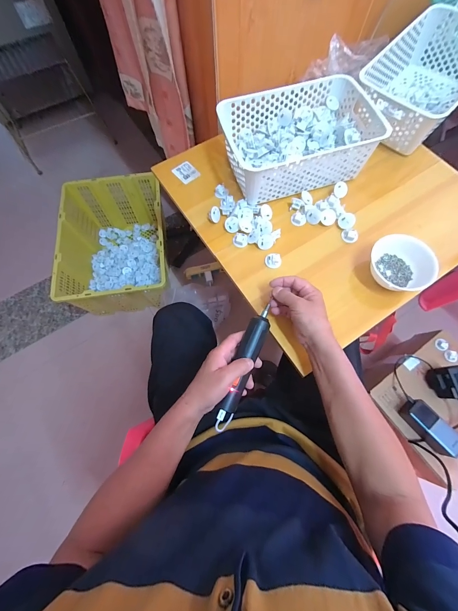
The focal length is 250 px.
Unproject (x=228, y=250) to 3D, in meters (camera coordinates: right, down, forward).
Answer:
(0.000, -0.117, 0.539)

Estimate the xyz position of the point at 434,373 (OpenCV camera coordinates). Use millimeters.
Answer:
(548, 182, 676)

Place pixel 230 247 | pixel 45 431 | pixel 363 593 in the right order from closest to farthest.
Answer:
pixel 363 593
pixel 230 247
pixel 45 431

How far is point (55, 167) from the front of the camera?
132.2 cm

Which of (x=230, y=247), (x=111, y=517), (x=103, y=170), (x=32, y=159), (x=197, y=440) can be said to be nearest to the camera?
(x=111, y=517)

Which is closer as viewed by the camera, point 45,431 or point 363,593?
point 363,593

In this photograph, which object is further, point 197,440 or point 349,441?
point 197,440

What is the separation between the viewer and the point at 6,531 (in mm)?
799

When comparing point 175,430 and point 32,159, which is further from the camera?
point 32,159

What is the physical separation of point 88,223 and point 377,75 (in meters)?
1.074

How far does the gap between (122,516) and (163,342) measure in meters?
0.300

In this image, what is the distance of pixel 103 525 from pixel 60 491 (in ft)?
2.716

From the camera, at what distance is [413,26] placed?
586 millimetres

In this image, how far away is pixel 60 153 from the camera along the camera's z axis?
4.269ft

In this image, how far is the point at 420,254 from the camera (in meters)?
0.480

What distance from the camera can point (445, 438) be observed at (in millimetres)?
602

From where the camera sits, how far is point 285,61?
2.043ft

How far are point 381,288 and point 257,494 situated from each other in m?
0.418

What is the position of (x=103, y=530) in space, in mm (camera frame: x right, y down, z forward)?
(-153, 276, 311)

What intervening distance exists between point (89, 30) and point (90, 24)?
0.022 metres

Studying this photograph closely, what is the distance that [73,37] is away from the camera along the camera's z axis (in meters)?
1.264

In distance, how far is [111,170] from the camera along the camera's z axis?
146.1 centimetres

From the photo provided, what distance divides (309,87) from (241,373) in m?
0.625
